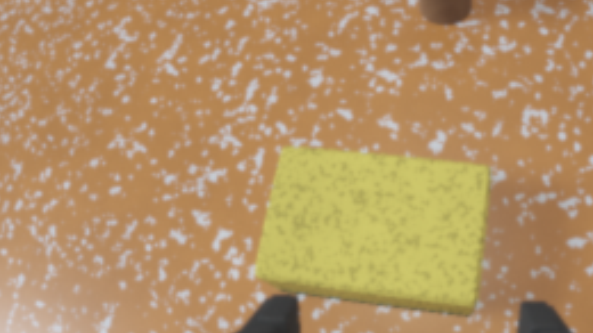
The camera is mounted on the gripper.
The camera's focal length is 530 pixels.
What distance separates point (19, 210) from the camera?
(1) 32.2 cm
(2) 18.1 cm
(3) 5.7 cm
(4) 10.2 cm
(1) 32.2 cm

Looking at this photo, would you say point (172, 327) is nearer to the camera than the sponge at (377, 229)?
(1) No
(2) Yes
(1) No

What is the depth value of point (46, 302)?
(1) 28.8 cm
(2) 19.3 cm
(1) 28.8 cm

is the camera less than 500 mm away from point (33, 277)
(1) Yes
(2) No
(1) Yes

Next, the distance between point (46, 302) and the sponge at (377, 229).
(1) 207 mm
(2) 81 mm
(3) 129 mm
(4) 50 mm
(1) 207 mm

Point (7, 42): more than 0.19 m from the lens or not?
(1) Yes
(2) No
(1) Yes

